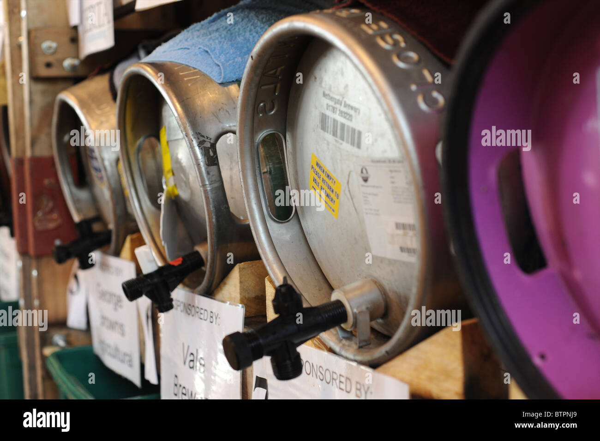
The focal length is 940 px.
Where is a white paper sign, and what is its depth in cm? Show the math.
Position in the image: (325, 380)
Opposite edges: (253, 377), (408, 386)
Size in pixels = sqrt((408 - 253)^2 + (386 - 377)^2) = 155 px
Physical size: about 16.8 cm
Depth = focal length * physical size / size in pixels = 940 * 16.8 / 155 = 101.9 cm
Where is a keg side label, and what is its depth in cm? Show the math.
Position in the image: (388, 208)
Opposite edges: (377, 158), (399, 259)
Size in pixels = sqrt((399 - 377)^2 + (259 - 158)^2) = 103 px
Physical size: about 9.8 cm
Depth = focal length * physical size / size in pixels = 940 * 9.8 / 103 = 89.4 cm
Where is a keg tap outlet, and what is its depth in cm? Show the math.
Position in the image: (302, 326)
Opposite edges: (227, 359), (381, 292)
Size in pixels = sqrt((381 - 227)^2 + (359 - 292)^2) = 168 px
Physical size: about 16.8 cm
Depth = focal length * physical size / size in pixels = 940 * 16.8 / 168 = 94.0 cm
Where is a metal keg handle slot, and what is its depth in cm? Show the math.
Position in the image: (275, 175)
Opposite edges: (269, 133), (281, 220)
Size in pixels = sqrt((281 - 269)^2 + (220 - 133)^2) = 88 px
Physical size: about 10.6 cm
Depth = focal length * physical size / size in pixels = 940 * 10.6 / 88 = 113.2 cm
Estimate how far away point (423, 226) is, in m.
0.813
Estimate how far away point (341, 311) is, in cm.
95.0
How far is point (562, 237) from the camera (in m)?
0.753
